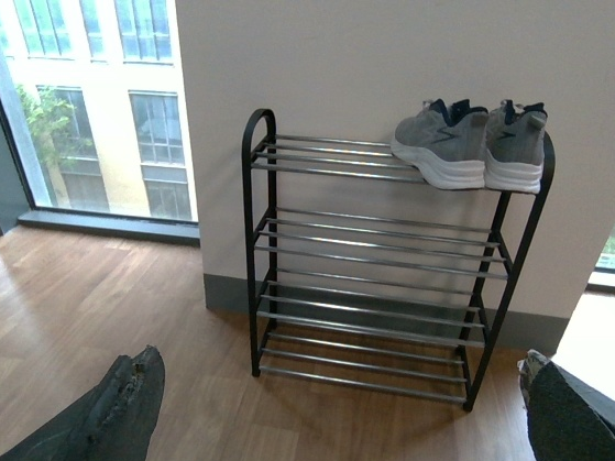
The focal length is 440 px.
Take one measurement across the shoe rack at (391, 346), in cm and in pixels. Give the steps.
Physical span ≈ 47.9 cm
Endpoints: (245, 249), (519, 273)
Span in the image = sqrt((519 - 245)^2 + (273 - 249)^2) = 275 px
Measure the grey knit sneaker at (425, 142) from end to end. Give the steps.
Physical span ≈ 13.7 cm
Endpoints: (392, 140), (484, 146)
Span in the image = sqrt((484 - 392)^2 + (146 - 140)^2) = 92 px
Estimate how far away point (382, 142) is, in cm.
81.4
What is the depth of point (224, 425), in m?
0.851
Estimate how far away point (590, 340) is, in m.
1.014
